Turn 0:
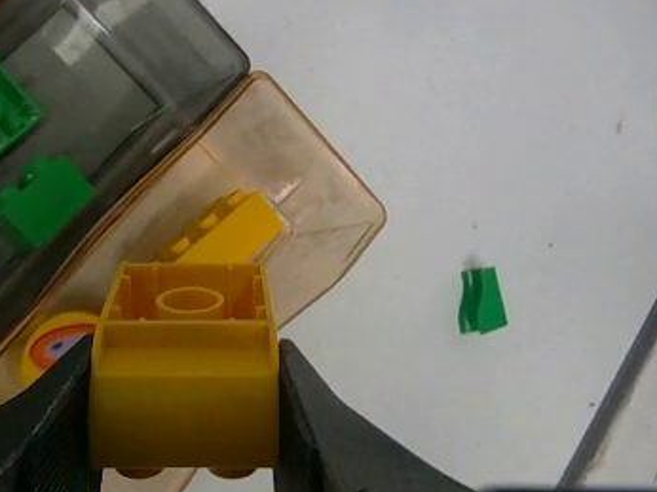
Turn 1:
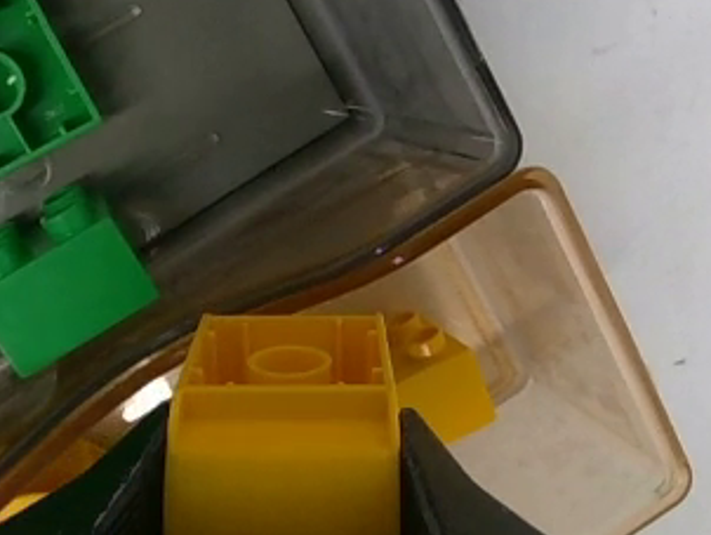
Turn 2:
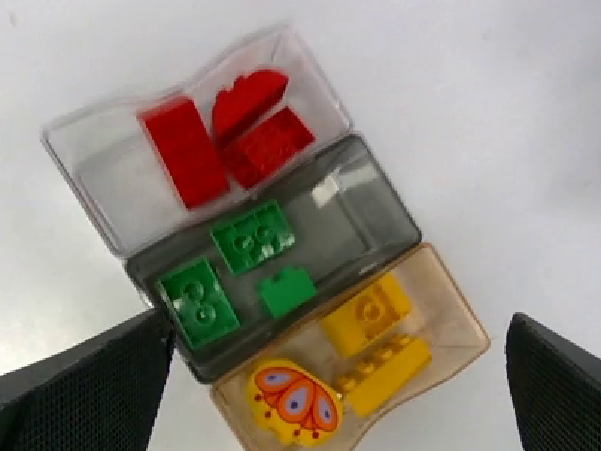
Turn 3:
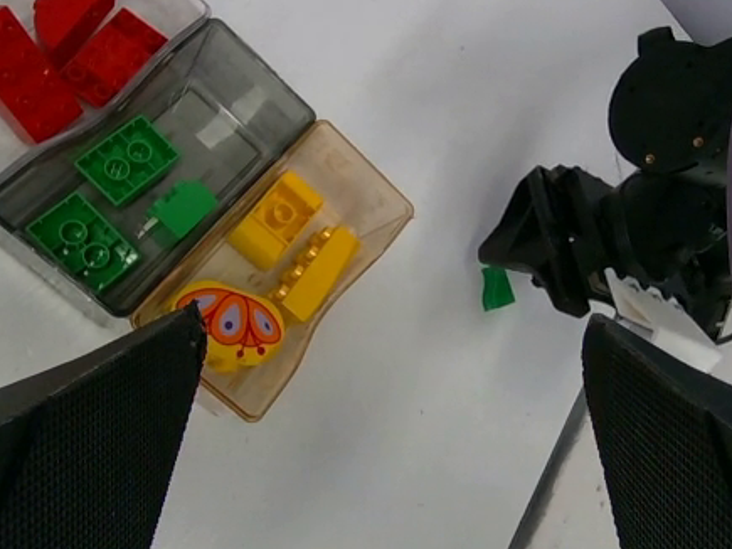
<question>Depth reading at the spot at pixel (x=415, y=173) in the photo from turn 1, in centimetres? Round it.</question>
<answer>18 centimetres</answer>
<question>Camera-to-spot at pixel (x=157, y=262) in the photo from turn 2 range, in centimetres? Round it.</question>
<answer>36 centimetres</answer>
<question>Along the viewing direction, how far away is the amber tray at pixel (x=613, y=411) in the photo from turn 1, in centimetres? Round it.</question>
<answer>19 centimetres</answer>
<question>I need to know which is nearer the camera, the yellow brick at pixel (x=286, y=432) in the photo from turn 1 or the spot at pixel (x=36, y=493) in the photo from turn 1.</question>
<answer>The yellow brick at pixel (x=286, y=432) in the photo from turn 1</answer>
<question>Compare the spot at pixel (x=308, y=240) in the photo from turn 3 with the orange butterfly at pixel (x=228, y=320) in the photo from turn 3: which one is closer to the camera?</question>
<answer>The orange butterfly at pixel (x=228, y=320) in the photo from turn 3</answer>
